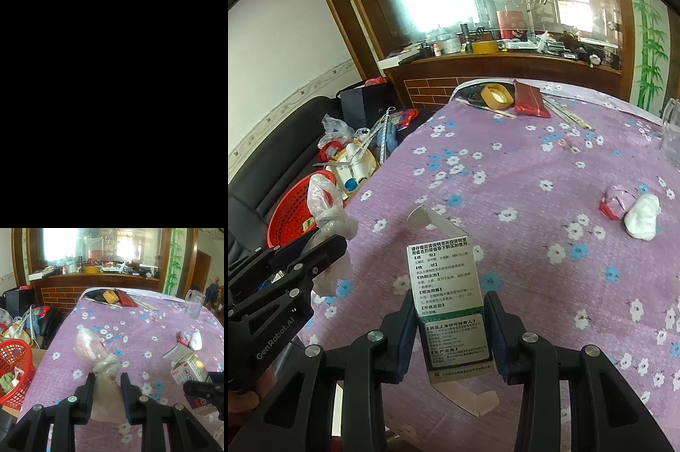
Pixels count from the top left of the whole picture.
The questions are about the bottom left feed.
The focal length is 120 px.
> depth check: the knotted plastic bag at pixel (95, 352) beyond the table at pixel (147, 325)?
No.
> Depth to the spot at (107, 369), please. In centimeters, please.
11.7 cm.
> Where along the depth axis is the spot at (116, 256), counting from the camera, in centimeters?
85.3 cm.
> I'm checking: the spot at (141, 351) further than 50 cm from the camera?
No.
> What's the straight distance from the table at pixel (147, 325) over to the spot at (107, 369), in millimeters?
349 mm.
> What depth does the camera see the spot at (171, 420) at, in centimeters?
5.9 cm.
